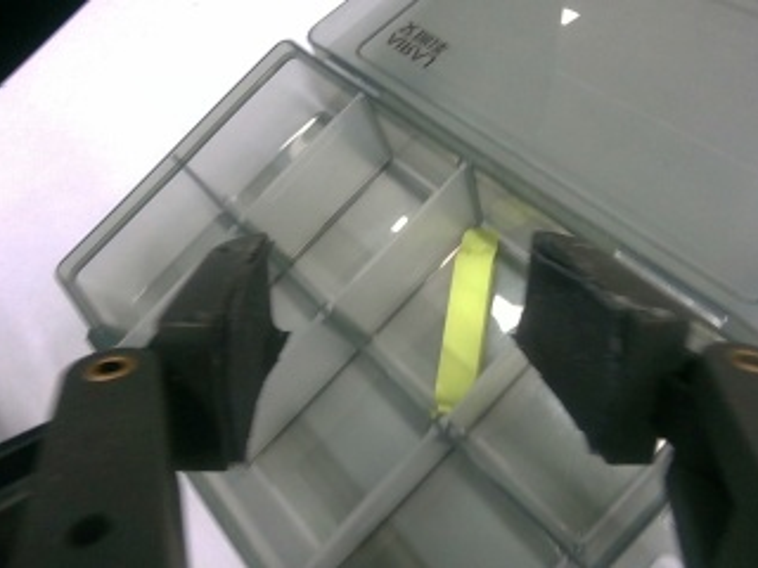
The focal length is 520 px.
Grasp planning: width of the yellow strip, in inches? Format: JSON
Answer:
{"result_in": 0.6}
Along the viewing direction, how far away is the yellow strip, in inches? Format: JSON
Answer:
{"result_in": 6.8}
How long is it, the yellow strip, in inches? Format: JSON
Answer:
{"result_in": 2.6}
